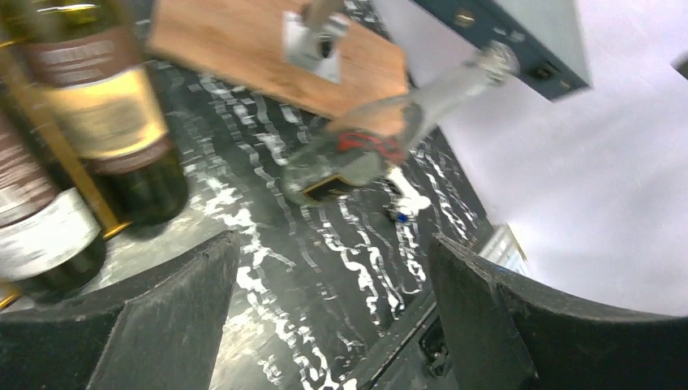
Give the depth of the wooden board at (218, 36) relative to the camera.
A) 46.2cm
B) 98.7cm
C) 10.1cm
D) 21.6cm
A
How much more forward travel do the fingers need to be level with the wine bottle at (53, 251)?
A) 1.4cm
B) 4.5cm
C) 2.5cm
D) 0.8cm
B
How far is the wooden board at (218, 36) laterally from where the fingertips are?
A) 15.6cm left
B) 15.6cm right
A
